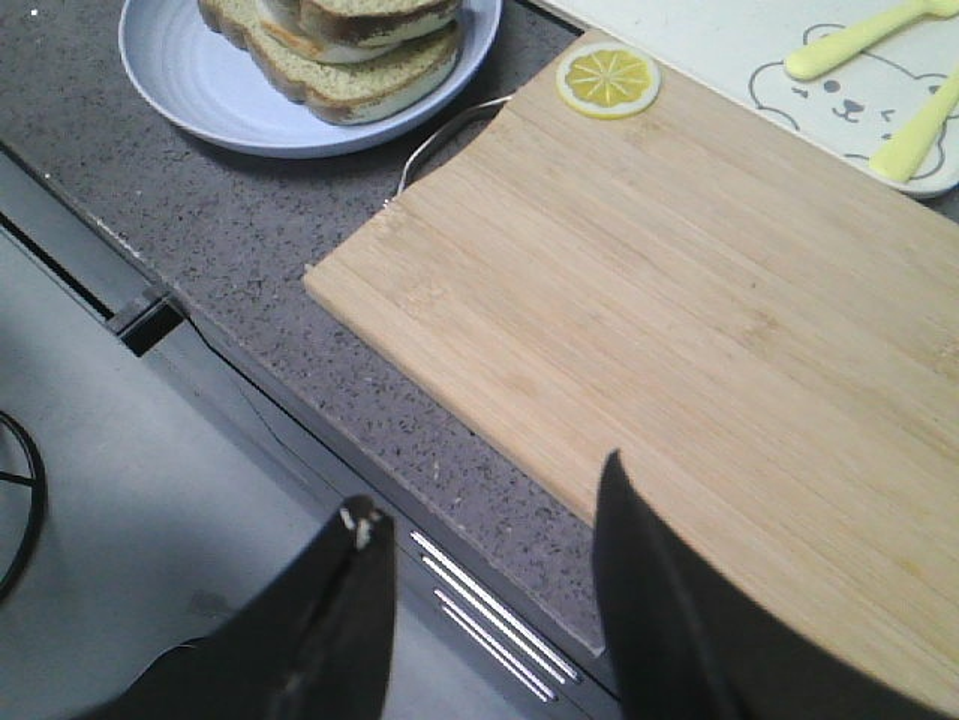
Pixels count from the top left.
<question>Which way would a fan aimed from the bread seen at (367, 90) at the lemon seen at (607, 81) push the air, left or right as seen by the camera?</question>
<answer>right</answer>
<question>Should a hand pushing the lemon seen at (607, 81) toward the gripper rest on its left side, camera's view?</question>
<answer>no</answer>
